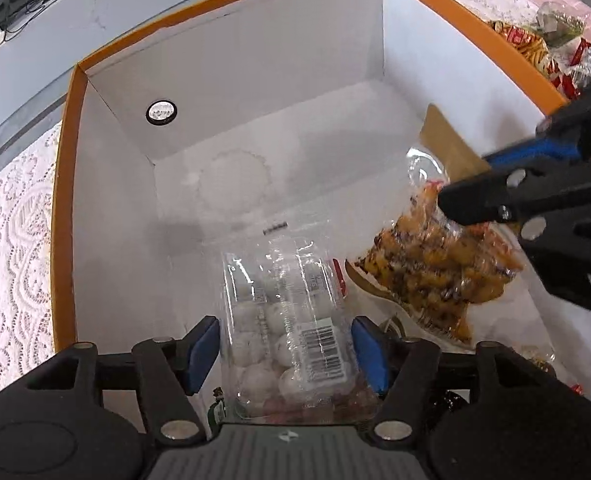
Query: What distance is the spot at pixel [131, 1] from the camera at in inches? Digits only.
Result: 43.2
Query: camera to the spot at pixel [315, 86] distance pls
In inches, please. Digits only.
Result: 10.3
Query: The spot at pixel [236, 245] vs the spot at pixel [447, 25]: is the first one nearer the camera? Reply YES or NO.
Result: NO
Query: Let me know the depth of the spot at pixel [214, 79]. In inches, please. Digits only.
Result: 8.9
